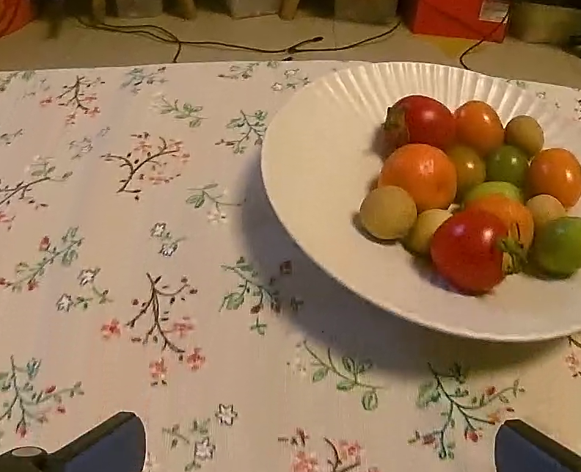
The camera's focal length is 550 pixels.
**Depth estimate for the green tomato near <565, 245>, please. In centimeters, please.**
That's 23.5 cm.

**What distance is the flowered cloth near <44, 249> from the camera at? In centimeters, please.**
It's 28.3 cm away.

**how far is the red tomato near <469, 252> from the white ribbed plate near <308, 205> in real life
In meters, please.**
That's roughly 0.080 m.

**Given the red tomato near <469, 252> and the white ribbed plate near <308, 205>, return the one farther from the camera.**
The white ribbed plate, it's more distant.

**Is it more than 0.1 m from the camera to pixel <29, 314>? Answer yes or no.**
yes

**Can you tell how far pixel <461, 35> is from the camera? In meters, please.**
Roughly 1.163 m from the viewpoint.

